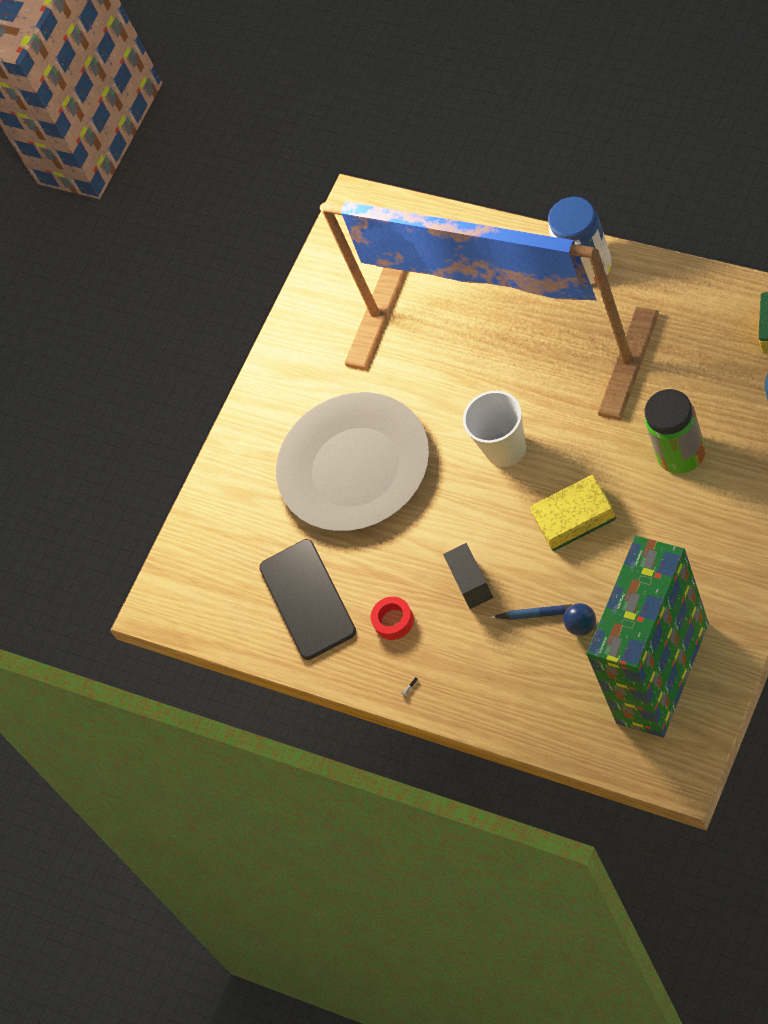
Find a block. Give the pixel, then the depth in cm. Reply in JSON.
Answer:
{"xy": [468, 575], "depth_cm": 312.2}

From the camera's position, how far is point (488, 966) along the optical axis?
123.14 inches

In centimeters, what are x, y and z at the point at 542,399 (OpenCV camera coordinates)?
(20.2, -14.3, 326.5)

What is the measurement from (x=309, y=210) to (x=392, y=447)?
4.460 feet

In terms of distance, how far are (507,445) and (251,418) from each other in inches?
14.93

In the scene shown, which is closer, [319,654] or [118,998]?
[319,654]

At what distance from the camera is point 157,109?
475.2 centimetres

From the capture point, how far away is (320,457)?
3302 millimetres

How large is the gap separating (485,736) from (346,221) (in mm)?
655

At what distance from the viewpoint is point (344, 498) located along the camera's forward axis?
10.708ft

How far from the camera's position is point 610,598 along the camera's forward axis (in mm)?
2883

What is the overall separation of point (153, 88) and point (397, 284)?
151.0cm

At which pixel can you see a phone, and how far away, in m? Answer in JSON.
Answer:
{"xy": [307, 599], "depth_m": 3.203}

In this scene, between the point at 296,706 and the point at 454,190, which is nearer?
the point at 296,706

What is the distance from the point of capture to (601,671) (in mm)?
2890

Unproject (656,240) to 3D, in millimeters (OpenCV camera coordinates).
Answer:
(462, -460, 4343)

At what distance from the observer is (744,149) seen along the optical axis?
438.6 centimetres

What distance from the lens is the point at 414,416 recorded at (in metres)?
3.27
